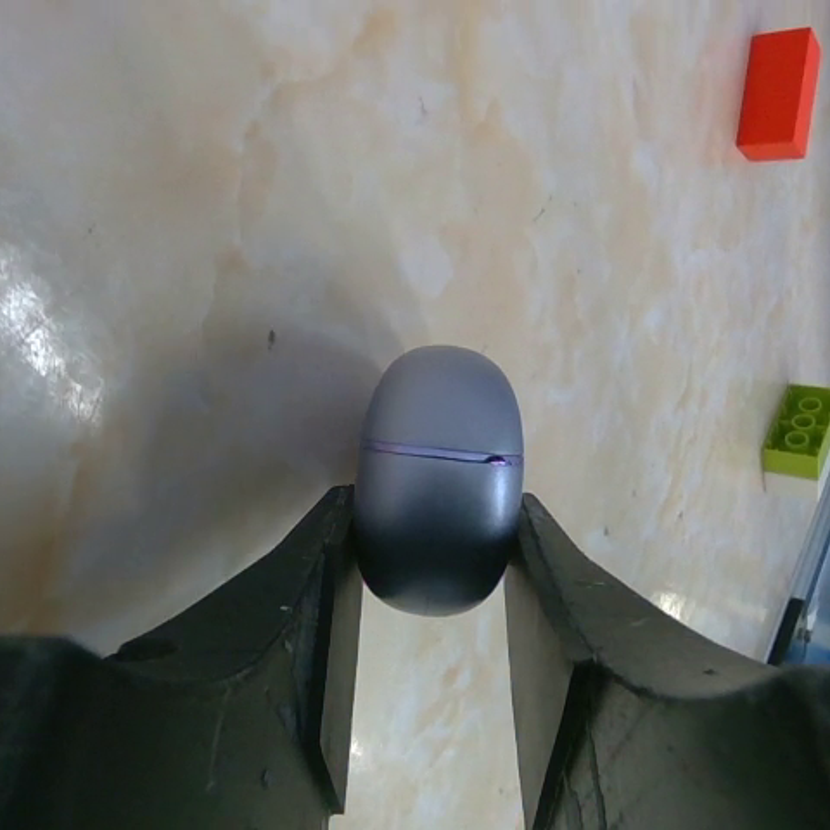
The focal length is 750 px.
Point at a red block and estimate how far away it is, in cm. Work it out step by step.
Location: (782, 73)
Edges: (743, 89), (814, 98)
Apparent span = sqrt((814 - 743)^2 + (98 - 89)^2) = 72 px
Real span: about 3.0 cm
Distance from the camera = focal length * real span / apparent span = 750 * 3.0 / 72 = 31.2 cm
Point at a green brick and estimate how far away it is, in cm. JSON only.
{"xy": [813, 405], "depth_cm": 47.4}
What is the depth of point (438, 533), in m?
0.111
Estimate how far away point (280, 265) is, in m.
0.143
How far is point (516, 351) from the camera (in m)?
0.214
